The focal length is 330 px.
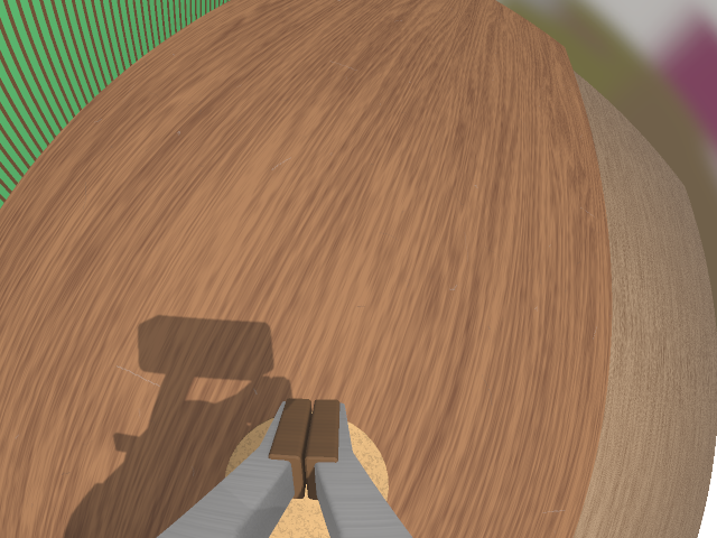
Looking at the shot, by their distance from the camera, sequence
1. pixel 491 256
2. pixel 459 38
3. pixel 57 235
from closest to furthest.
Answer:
pixel 57 235 < pixel 491 256 < pixel 459 38

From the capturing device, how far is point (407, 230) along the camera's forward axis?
0.223 m

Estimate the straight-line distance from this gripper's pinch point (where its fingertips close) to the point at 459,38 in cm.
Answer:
48.7

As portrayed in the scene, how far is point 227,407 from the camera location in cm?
15.3

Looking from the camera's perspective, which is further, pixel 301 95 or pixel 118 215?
pixel 301 95

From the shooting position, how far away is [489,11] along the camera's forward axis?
0.478m

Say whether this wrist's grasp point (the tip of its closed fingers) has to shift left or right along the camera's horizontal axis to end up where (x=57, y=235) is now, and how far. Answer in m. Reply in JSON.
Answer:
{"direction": "left", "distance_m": 0.181}

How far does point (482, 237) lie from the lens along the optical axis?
0.240 metres

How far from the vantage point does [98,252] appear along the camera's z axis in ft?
0.518

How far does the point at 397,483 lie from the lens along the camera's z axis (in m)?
0.161

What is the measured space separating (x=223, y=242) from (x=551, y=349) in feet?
0.809

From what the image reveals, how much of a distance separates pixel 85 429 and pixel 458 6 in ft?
2.343

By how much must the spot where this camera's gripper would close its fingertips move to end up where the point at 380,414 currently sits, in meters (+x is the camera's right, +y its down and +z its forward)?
(0.026, 0.035, 0.078)

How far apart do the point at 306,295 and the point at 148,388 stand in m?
0.104

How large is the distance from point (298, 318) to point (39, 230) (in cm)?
19.0

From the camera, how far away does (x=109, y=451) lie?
0.123m

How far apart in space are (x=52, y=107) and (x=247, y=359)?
493 millimetres

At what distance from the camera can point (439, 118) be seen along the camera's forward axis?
280 mm

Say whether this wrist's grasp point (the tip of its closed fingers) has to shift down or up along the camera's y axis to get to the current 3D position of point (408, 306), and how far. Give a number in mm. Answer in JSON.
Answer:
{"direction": "up", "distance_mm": 24}

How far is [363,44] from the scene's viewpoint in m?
0.298

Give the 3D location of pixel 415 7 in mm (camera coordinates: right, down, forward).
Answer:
(84, -388, 380)

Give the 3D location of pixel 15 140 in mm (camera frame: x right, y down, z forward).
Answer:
(-468, -175, 250)

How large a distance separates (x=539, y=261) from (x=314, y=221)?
18.7 cm

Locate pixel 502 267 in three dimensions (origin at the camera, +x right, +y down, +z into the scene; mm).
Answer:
(109, -1, 236)

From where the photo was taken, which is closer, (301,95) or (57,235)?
(57,235)

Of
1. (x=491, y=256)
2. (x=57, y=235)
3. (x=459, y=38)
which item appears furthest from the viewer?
(x=459, y=38)
